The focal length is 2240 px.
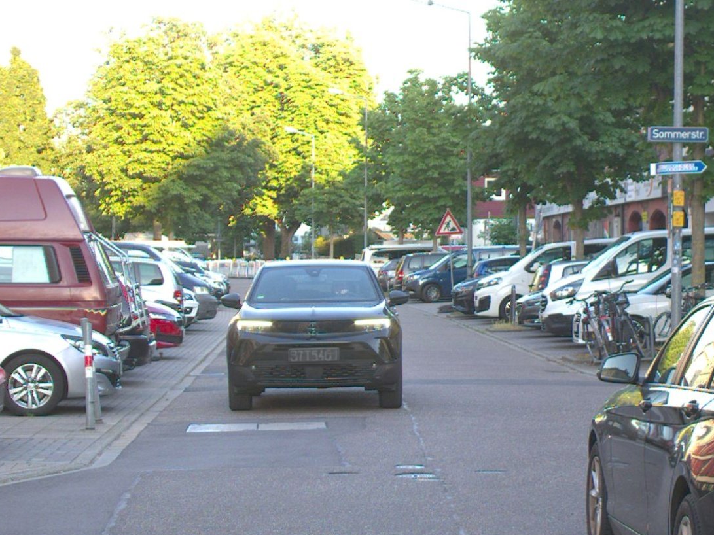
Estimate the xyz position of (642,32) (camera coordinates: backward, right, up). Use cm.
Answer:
(-3230, 412, 336)

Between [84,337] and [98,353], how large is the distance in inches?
8.2

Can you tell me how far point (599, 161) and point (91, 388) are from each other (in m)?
27.7

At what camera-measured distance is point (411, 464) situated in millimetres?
16644

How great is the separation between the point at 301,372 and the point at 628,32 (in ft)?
37.8

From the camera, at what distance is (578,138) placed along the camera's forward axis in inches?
1843

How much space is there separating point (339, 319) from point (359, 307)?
409mm

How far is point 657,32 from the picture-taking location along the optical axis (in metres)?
32.2

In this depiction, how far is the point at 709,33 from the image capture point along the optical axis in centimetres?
3222

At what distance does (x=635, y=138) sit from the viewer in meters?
47.2

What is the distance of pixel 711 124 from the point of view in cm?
3007

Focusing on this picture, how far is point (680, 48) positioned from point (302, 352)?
45.2ft

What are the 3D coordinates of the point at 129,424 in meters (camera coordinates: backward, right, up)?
(-21.00, -2.13, -1.46)

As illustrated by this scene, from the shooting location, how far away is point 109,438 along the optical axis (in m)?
19.4

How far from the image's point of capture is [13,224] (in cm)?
2486

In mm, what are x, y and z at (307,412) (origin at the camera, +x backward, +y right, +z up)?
(-22257, -491, -1433)

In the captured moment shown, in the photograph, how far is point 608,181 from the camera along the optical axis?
4921 centimetres

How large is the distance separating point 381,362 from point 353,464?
5723 millimetres
